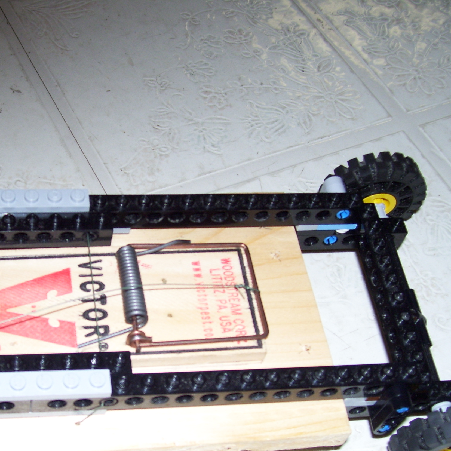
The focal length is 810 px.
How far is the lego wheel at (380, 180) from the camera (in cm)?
33.1
